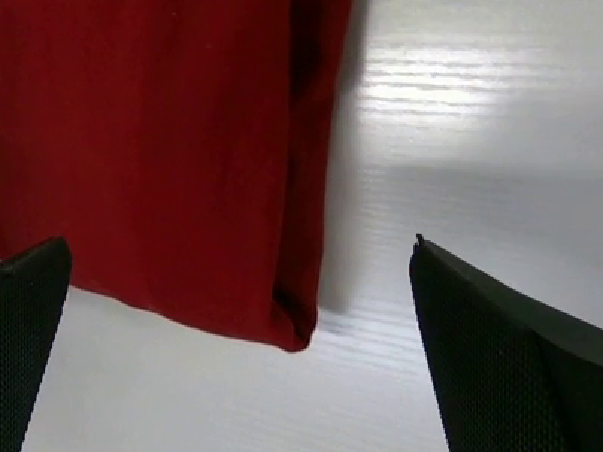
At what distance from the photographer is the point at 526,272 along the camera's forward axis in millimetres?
212

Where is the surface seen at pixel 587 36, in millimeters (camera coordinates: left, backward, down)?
(-90, -185, -60)

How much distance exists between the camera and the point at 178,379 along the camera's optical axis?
0.31m

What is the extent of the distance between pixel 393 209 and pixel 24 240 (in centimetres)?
18.1

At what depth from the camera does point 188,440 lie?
31.4 cm

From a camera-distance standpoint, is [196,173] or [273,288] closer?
[196,173]

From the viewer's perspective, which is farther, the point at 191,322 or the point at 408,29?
the point at 191,322

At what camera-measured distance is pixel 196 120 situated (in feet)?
0.68

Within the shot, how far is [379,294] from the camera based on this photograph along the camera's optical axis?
24.1 centimetres

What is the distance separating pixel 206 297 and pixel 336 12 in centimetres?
11.7

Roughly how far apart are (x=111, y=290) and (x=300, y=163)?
0.10 metres

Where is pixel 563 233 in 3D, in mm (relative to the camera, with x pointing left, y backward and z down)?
(-87, -203, 2)

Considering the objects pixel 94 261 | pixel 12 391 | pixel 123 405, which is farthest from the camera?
pixel 123 405

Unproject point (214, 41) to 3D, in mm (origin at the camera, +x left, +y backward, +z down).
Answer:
(30, -195, -64)

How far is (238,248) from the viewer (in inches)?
8.51

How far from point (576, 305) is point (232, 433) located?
17.4cm

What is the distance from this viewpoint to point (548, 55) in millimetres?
191

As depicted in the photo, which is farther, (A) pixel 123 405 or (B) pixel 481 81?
(A) pixel 123 405

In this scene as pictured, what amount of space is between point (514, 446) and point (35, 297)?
9.8 centimetres

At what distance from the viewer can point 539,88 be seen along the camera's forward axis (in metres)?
0.20

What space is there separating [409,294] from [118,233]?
120 mm

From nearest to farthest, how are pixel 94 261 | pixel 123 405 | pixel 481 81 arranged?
pixel 481 81
pixel 94 261
pixel 123 405

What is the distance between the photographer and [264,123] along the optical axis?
205 millimetres
